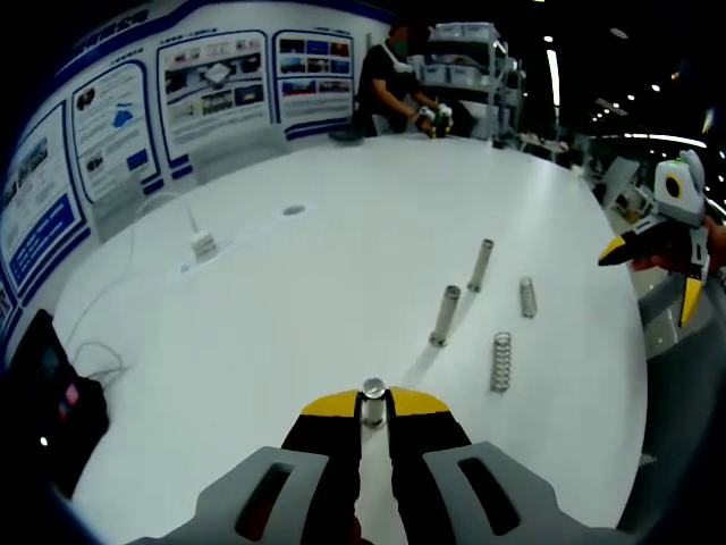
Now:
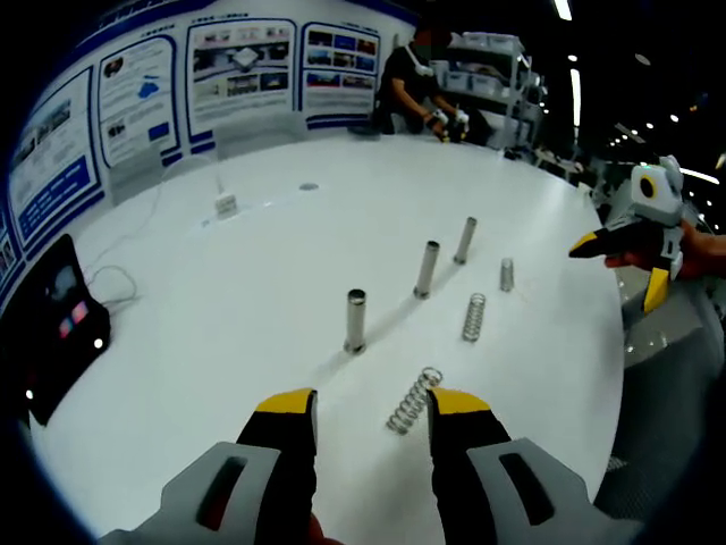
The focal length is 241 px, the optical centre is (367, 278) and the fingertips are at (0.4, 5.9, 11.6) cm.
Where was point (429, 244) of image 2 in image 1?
[448, 290]
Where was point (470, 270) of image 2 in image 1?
[486, 295]
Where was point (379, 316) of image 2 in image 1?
[393, 377]
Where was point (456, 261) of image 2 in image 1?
[471, 288]
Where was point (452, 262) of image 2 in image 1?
[466, 291]
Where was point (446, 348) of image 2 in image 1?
[475, 404]
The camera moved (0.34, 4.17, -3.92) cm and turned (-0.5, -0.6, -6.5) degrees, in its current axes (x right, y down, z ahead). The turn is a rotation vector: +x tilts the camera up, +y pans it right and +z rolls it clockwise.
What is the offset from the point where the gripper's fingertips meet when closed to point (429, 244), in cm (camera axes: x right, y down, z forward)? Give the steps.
Same point in image 1: (448, 290)
Lens distortion: small
Corrected for the turn = (448, 290) rotated by (0.5, 0.6, 6.5) degrees = (449, 297)
Shift in y = 297 - 244 = 53 px
Pixels from centre = 297 - 278 = 19 px
Depth = (focal length × move down - pixels from centre × move ahead) / shift = (241 × 4.17 - 19 × (-3.92)) / 53 = (1004.97 - (-74.48)) / 53 = 1079.45 / 53 = 20.4 cm
Right of the camera = (x - centre x) × depth / focal length = (429 - 367) × 20.4 / 241 = 5.2 cm
Down from the camera = (y - centre y) × depth / focal length = (244 - 278) × 20.4 / 241 = -2.9 cm
From the fingertips = (right, down, depth) - fingertips = (5.2, -2.9, 20.4) - (0.4, 5.9, 11.6) = (4.8, -8.8, 8.8) cm
Between the fingers? no
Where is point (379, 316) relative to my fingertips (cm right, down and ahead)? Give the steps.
Same point in image 1: (393, 377)
Lens distortion: too large to triangulate
Estimated depth ≈ 20.9 cm
Right of the camera = (x - centre x) × depth / focal length = (379 - 367) × 20.9 / 241 = 1.0 cm
Down from the camera = (y - centre y) × depth / focal length = (316 - 278) × 20.9 / 241 = 3.3 cm
From the fingertips = (right, down, depth) - fingertips = (1.0, 3.3, 20.9) - (0.4, 5.9, 11.6) = (0.6, -2.6, 9.3) cm
Between the fingers? no
